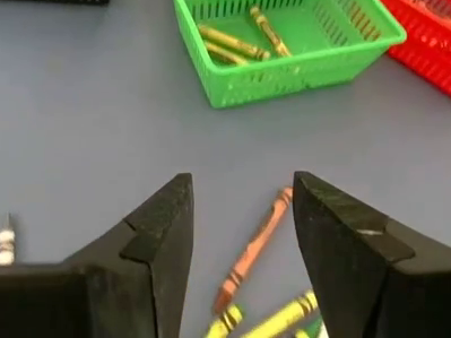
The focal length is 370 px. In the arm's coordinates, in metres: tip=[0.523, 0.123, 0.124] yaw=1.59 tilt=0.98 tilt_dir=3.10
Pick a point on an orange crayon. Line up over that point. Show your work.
Orange crayon: at (256, 248)
Going straight down, the gripper lands at: (206, 289)
Error right in the image ≈ 0.028 m
Error up in the image ≈ 0.023 m
Image right, in the arm's axes = (cos(yaw), sin(yaw)) = (cos(1.59), sin(1.59)) = (-0.019, 1.000)
Image up, in the arm's axes = (-sin(yaw), cos(yaw)) = (-1.000, -0.019)
Move = error right × image right + error up × image up = 0.028 × (-0.019, 1.000) + 0.023 × (-1.000, -0.019) = (-0.024, 0.028) m
New position = tip + move = (0.523, 0.123) + (-0.024, 0.028) = (0.499, 0.151) m
Distance to move = √((-0.024)² + 0.028²) = 0.037 m
Lined up before moving (within 0.02 m)? 0.037 ≥ 0.02, so no
